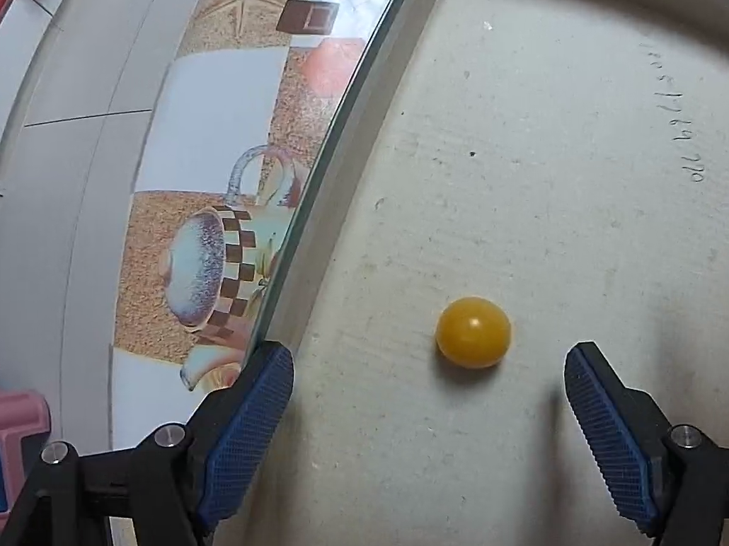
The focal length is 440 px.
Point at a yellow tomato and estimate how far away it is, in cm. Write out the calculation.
Position in the image: (473, 330)
Opposite edges: (435, 332), (510, 332)
Size in the image = 510 - 435 = 75 px
Real size ≈ 2.2 cm
Distance = focal length · real size / size in the image = 440 · 2.2 / 75 = 12.9 cm
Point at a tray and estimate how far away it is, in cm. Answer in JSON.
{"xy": [559, 104], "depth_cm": 15.5}
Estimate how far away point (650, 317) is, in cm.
13.6
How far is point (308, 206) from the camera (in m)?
0.12
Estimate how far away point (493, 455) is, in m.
0.13
